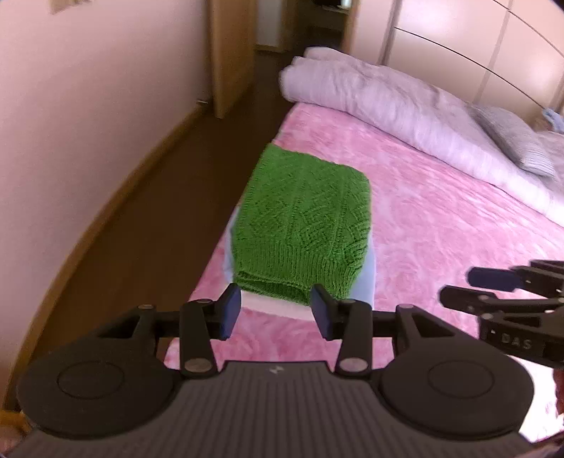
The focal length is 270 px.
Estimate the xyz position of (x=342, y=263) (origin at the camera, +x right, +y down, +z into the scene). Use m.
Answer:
(0.082, 0.046, 0.347)

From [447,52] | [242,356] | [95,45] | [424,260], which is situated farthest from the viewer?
[447,52]

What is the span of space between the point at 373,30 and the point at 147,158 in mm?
1836

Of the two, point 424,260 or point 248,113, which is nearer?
point 424,260

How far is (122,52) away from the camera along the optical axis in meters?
0.796

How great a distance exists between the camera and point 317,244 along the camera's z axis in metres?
0.352

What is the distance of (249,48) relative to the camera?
176.1 centimetres

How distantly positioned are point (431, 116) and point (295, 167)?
59.6 cm

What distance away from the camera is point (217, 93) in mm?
1536

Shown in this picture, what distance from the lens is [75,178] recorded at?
832 mm

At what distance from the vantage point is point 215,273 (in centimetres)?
43.7

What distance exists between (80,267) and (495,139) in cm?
188.8

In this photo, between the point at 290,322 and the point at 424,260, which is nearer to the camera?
the point at 290,322

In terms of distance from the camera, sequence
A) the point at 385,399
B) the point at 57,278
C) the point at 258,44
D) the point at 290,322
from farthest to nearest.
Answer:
the point at 258,44 → the point at 57,278 → the point at 290,322 → the point at 385,399

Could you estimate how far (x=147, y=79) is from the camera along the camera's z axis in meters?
1.044

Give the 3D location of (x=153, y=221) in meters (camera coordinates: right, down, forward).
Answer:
(-0.600, -0.035, 1.141)

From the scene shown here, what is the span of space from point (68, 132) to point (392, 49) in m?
2.173

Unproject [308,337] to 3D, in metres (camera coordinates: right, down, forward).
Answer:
(0.043, 0.174, 0.398)

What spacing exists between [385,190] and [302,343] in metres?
0.429

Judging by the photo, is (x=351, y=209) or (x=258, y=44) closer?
(x=351, y=209)

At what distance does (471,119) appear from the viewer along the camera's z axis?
2.792ft

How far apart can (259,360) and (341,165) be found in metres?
0.371

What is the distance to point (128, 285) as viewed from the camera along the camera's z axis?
93.8cm
